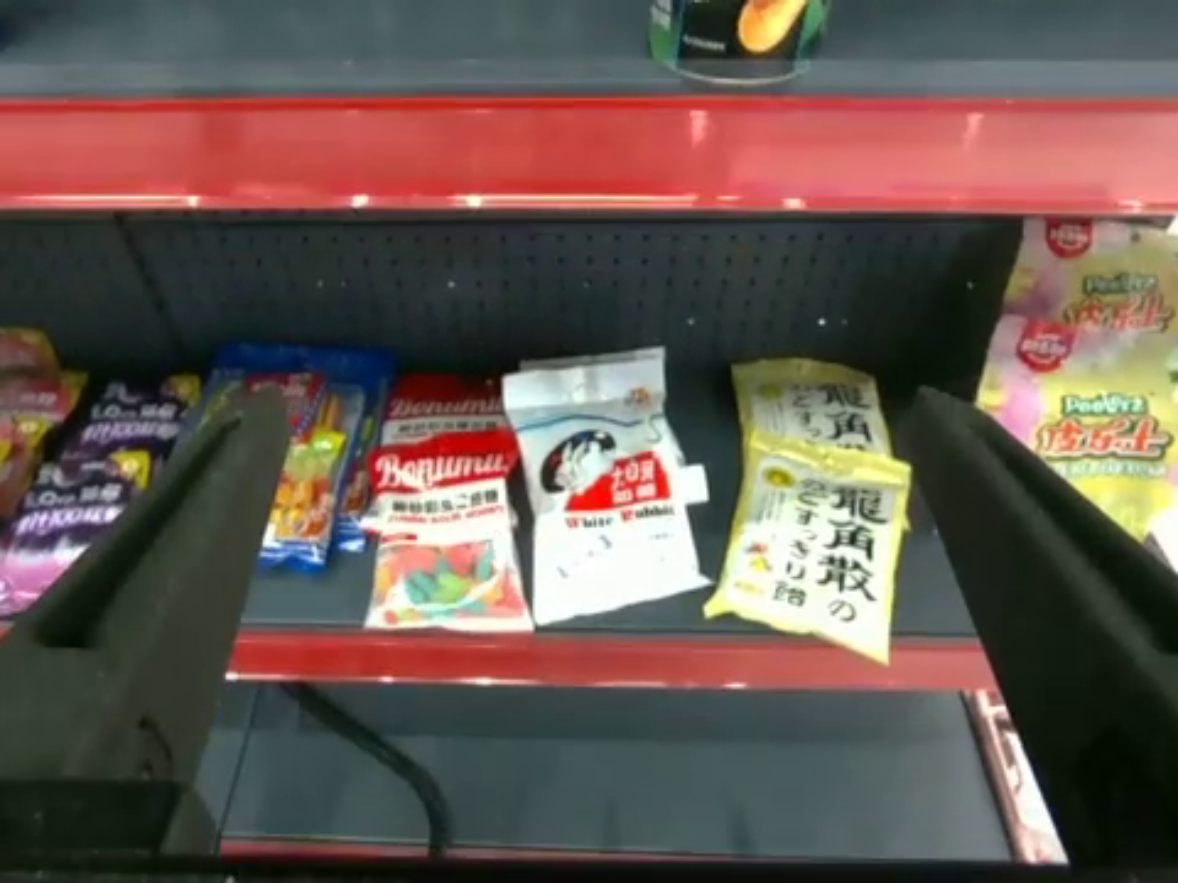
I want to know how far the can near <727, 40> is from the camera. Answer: ~11.4 in
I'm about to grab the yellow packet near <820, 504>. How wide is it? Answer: ~4.9 in
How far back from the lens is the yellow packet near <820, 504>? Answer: ~26.1 in
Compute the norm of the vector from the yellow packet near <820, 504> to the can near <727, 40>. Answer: ~17.8 in
